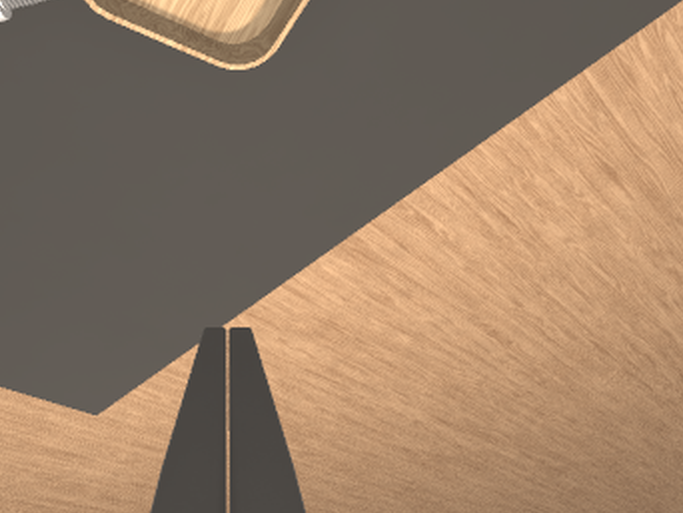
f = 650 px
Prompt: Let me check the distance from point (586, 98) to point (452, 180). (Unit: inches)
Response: 11.5 inches

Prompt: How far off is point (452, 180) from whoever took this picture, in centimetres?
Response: 144.2 centimetres

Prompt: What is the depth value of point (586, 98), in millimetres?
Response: 1351 millimetres

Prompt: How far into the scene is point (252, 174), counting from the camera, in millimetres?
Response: 493 millimetres

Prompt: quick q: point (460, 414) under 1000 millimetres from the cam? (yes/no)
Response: no

